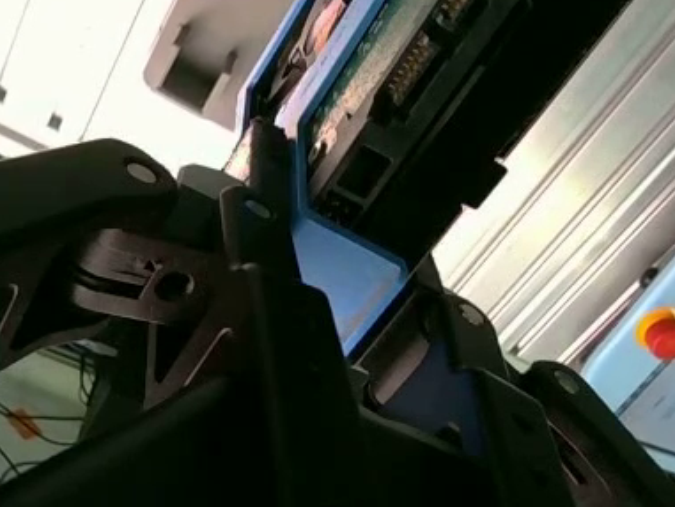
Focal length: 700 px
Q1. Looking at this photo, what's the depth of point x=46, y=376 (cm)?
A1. 141.7

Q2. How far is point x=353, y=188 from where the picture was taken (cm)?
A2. 13.2

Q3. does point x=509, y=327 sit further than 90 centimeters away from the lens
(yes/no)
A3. No.

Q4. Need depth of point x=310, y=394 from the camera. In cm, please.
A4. 8.2

